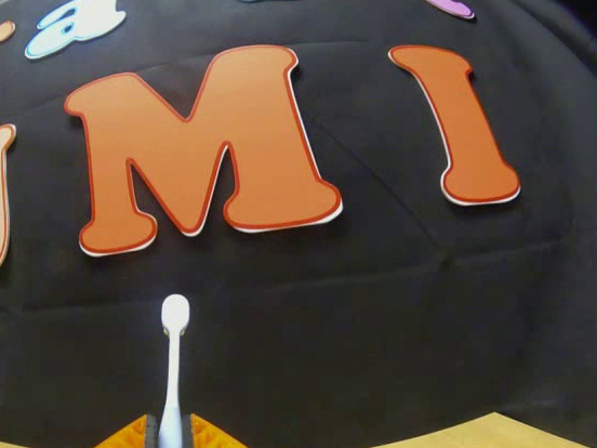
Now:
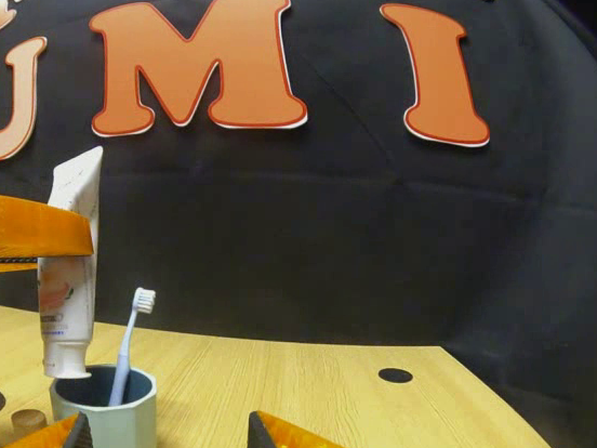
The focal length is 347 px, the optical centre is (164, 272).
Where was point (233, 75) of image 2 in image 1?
[247, 161]
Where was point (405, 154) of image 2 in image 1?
[446, 226]
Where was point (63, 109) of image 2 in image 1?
[41, 219]
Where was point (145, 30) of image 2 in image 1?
[133, 110]
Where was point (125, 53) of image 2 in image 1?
[112, 143]
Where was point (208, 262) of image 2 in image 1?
[245, 391]
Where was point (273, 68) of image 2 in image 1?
[294, 147]
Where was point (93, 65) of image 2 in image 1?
[74, 160]
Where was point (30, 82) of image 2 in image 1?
[0, 184]
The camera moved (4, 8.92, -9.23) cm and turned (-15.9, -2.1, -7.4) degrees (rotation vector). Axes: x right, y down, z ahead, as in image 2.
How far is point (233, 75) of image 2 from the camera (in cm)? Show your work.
In image 1: (247, 161)
Lens distortion: too large to triangulate
Depth ≈ 43.4 cm
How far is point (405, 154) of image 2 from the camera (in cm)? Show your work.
In image 1: (446, 226)
Lens distortion: too large to triangulate
Depth ≈ 39.3 cm
